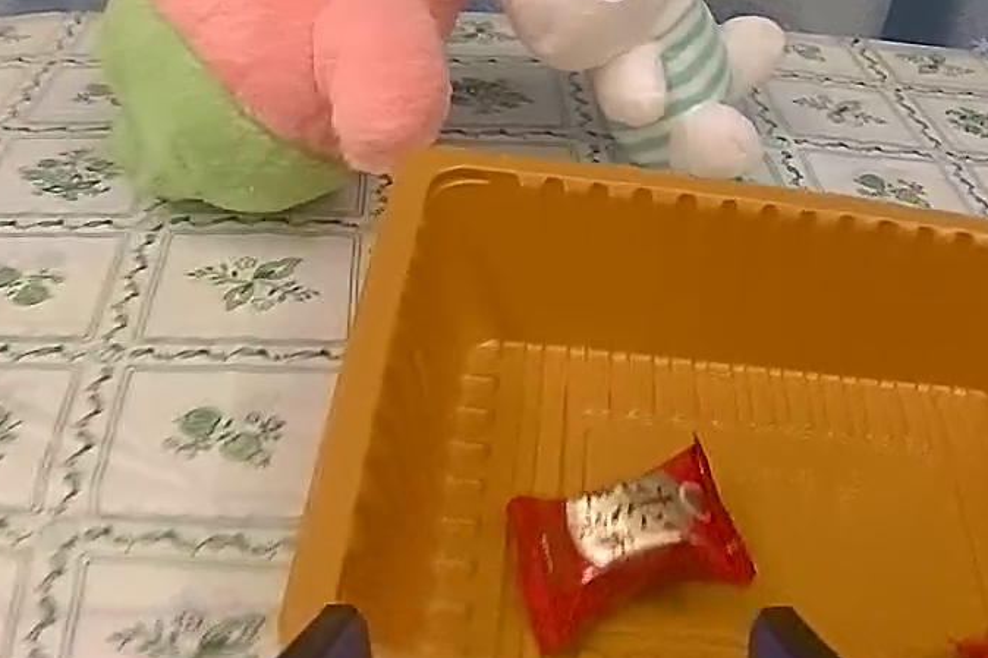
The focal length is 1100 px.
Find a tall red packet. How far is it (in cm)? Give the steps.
Pixel: (590, 550)
Edges: (519, 581), (724, 506)
Apparent size = sqrt((724 - 519)^2 + (581 - 506)^2) = 218 px
True size ≈ 6.3 cm
Depth = focal length * true size / apparent size = 1100 * 6.3 / 218 = 31.8 cm
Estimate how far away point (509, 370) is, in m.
0.39
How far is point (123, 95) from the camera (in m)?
0.42
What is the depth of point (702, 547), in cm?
30.6
